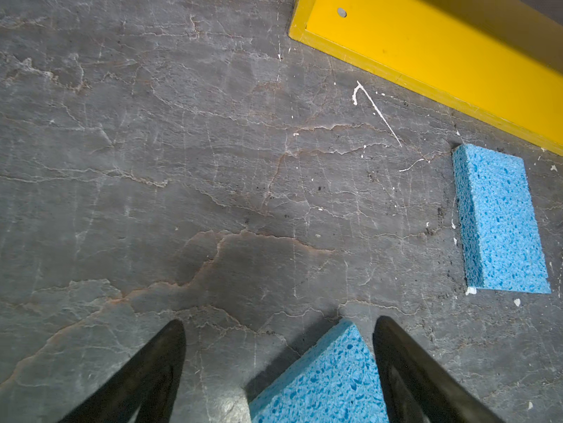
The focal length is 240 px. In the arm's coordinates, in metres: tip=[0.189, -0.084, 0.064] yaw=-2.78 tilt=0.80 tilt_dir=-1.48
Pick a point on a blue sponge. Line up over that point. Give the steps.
Blue sponge: pixel (505, 263)
Spot straight below the gripper: (252, 315)
Gap right in the picture ≈ 0.209 m
Gap up in the picture ≈ 0.031 m
Picture right, in the arm's axes = (cos(yaw), sin(yaw)) = (cos(-2.78), sin(-2.78)) = (-0.935, -0.354)
Picture up, in the arm's axes = (-sin(yaw), cos(yaw)) = (0.354, -0.935)
Move = gap right * picture right + gap up * picture up = 0.209 * (-0.935, -0.354) + 0.031 * (0.354, -0.935) = (-0.184, -0.103) m
New position = tip + move = (0.189, -0.084) + (-0.184, -0.103) = (0.005, -0.187) m
Length of the move = sqrt((-0.184)^2 + (-0.103)^2) = 0.211 m
Lined up already (within 0.02 m)? 0.211 >= 0.02, so no
